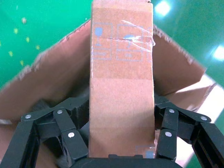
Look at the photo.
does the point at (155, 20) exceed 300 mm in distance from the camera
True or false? True
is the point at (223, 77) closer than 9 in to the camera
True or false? False
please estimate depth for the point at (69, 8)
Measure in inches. 21 in
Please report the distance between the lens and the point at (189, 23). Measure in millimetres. 584 mm
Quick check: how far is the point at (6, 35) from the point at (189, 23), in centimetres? 66 cm
